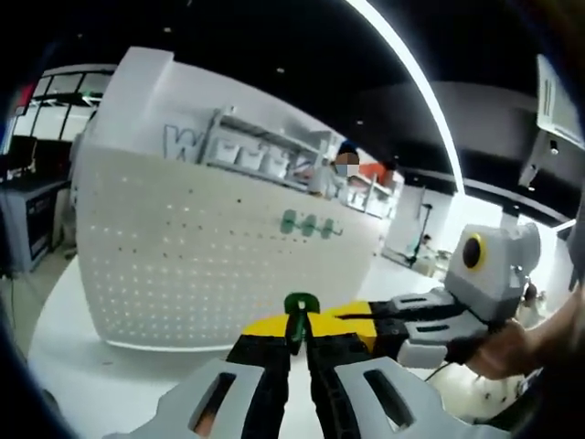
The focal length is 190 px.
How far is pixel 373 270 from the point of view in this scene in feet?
4.46

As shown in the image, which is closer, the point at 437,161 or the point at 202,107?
the point at 202,107

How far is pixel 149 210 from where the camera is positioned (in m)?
0.22

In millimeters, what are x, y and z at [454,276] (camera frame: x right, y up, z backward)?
(134, -44, -117)

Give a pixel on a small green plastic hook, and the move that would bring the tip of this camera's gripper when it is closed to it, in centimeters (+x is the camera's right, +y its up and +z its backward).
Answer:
(292, 300), offset (0.1, 0.3, 1.0)

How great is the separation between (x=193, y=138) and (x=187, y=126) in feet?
0.63

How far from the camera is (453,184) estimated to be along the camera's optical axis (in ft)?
13.43

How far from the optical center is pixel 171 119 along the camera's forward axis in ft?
6.21

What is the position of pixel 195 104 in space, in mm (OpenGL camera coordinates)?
(-1341, 1597, -2004)

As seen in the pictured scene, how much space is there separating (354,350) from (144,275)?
314 mm

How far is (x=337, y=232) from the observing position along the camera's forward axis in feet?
1.45

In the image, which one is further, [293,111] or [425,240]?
[425,240]

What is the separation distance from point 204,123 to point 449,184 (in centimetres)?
600.6

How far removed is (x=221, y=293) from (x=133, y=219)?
0.654 ft

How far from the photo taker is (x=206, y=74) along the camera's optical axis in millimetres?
1908

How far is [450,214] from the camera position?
415.9cm

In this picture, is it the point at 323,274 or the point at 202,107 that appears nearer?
the point at 323,274

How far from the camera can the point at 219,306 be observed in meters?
0.33
